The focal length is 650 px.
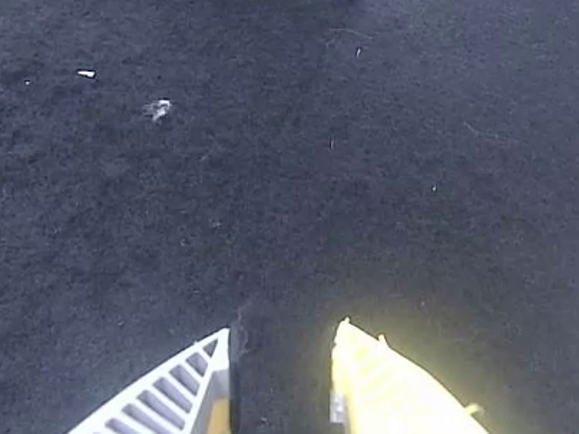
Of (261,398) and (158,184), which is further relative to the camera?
(158,184)

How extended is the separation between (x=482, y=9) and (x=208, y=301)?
7.99 inches

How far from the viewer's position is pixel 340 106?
25.9 cm

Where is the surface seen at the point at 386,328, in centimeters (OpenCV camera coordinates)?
(3.1, 3.6, 20.7)

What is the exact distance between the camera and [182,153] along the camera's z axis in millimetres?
231

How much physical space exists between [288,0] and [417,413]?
22.4 cm

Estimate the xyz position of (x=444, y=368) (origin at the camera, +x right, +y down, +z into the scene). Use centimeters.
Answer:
(4.9, 4.8, 20.4)

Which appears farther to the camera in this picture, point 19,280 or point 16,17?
point 16,17

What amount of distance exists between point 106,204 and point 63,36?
3.14 inches

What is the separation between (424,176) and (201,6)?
11.9cm

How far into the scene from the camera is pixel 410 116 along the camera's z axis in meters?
0.263

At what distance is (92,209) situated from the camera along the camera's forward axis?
212 millimetres

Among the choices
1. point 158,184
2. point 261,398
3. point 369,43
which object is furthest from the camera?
point 369,43

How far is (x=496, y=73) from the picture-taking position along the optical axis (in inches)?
11.29

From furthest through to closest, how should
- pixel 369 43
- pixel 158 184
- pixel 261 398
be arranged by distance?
pixel 369 43 → pixel 158 184 → pixel 261 398

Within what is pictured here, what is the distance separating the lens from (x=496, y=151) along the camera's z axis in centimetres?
26.0

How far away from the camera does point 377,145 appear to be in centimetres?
25.1

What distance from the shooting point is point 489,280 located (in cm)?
22.5

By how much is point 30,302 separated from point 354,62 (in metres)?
0.160

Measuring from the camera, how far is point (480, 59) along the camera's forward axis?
29.0 cm

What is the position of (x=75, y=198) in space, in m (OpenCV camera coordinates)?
(-0.069, -0.006, 0.213)

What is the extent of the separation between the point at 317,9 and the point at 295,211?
11.0 centimetres

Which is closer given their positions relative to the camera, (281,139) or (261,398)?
(261,398)
